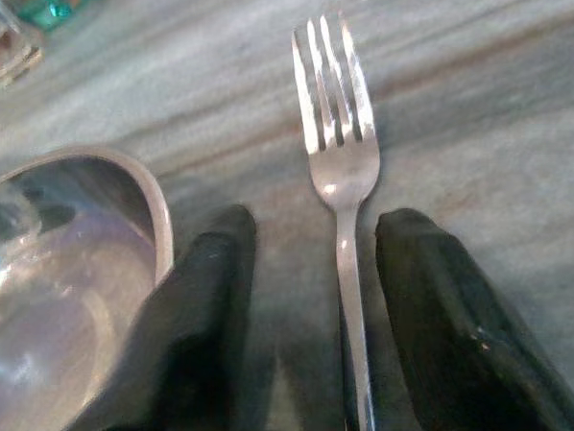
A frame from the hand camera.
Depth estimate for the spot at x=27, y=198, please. About 0.147 m
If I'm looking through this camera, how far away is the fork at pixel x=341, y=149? About 0.130 m
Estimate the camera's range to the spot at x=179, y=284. About 0.071 m
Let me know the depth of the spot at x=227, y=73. About 0.192 m
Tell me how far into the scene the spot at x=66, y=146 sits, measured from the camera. About 0.218 m
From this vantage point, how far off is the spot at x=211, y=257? About 0.082 m
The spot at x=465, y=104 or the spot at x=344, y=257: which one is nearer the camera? The spot at x=344, y=257
